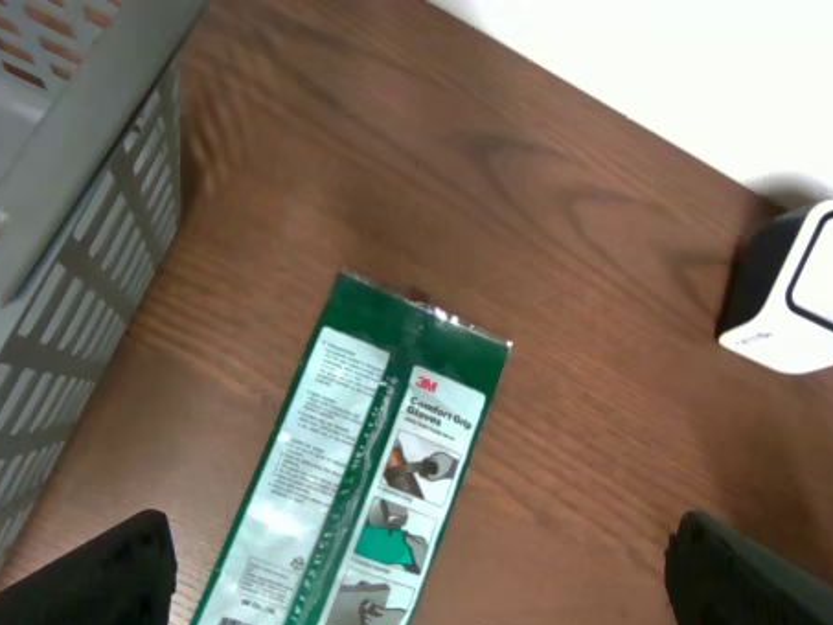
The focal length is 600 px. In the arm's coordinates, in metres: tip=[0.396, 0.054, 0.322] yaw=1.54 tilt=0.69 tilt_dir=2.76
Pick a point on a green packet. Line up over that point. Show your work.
Green packet: pixel (335, 535)
Where the gripper would land: (285, 467)
Error right in the image ≈ 0.034 m
Error up in the image ≈ -0.044 m
Image right, in the arm's axes = (cos(yaw), sin(yaw)) = (cos(1.54), sin(1.54)) = (0.031, 1.000)
Image up, in the arm's axes = (-sin(yaw), cos(yaw)) = (-1.000, 0.031)
Move = error right × image right + error up × image up = 0.034 × (0.031, 1.000) + (-0.044) × (-1.000, 0.031) = (0.045, 0.033) m
New position = tip + move = (0.396, 0.054) + (0.045, 0.033) = (0.441, 0.087) m
Distance to move = √(0.045² + 0.033²) = 0.056 m
Lined up before moving (within 0.02 m)? 0.056 ≥ 0.02, so no
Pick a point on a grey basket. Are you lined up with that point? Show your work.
Grey basket: pixel (13, 92)
Where the gripper would land: (285, 467)
Error right in the image ≈ -0.180 m
Error up in the image ≈ 0.230 m
Image right, in the arm's axes = (cos(yaw), sin(yaw)) = (cos(1.54), sin(1.54)) = (0.031, 1.000)
Image up, in the arm's axes = (-sin(yaw), cos(yaw)) = (-1.000, 0.031)
Move = error right × image right + error up × image up = -0.180 × (0.031, 1.000) + 0.230 × (-1.000, 0.031) = (-0.236, -0.173) m
New position = tip + move = (0.396, 0.054) + (-0.236, -0.173) = (0.160, -0.119) m
Distance to move = √((-0.236)² + (-0.173)²) = 0.293 m
Lined up (within 0.02 m)? 0.293 ≥ 0.02, so no
